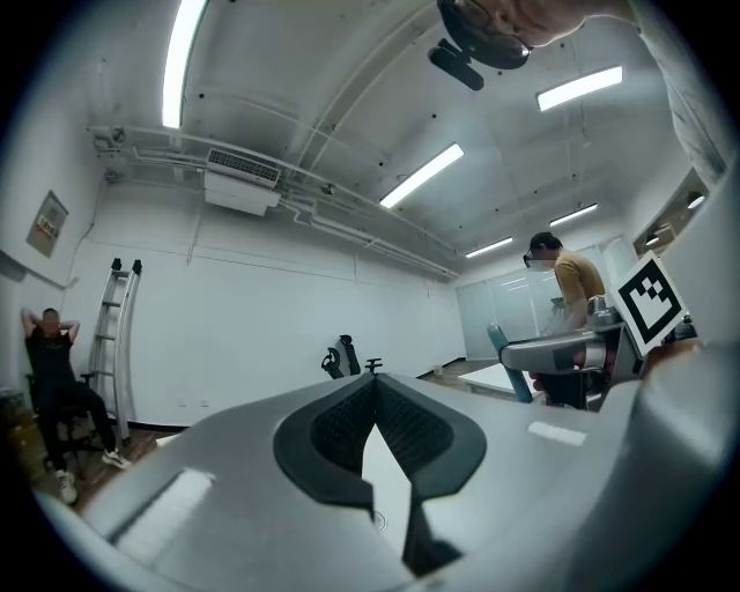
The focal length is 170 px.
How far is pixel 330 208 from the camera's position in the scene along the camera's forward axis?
8708 millimetres

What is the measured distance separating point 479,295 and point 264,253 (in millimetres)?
16605

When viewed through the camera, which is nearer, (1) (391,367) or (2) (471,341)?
(1) (391,367)

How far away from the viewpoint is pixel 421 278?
14234 millimetres

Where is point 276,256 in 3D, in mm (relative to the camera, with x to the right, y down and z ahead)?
(-4663, -1868, 7108)

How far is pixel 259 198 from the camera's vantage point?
5.430m

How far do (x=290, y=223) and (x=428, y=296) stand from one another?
11.236 metres

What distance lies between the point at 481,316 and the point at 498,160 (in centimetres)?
1239.4

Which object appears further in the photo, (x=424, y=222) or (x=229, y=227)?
(x=424, y=222)

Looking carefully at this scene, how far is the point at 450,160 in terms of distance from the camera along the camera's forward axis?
177.52 inches

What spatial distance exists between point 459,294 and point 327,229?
1392.6 cm

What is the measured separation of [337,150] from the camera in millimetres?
6126

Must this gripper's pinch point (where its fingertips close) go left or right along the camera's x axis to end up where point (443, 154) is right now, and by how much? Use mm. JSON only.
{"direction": "right", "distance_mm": 1937}

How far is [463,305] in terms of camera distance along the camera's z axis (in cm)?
1617.5

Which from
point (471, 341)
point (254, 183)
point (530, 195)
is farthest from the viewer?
point (471, 341)

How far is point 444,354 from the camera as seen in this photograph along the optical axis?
13749 millimetres

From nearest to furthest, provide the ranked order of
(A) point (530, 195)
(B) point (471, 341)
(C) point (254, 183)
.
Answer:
(C) point (254, 183), (A) point (530, 195), (B) point (471, 341)

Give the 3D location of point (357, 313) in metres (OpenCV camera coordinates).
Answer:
(-1.204, 0.896, 9.312)

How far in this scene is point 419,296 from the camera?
526.36 inches

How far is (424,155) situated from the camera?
6.757 meters

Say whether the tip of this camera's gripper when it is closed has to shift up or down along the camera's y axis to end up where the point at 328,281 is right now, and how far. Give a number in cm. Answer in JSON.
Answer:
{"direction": "up", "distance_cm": 85.9}

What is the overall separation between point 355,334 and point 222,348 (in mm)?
5927

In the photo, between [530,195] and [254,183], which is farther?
[530,195]

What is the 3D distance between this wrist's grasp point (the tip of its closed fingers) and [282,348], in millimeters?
7677

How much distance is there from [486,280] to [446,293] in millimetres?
3909

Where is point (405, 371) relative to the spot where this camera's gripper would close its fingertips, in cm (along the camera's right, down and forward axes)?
(157.4, 467.0, 1040.5)

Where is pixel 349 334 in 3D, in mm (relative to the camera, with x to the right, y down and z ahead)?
(-1546, 1905, 8677)
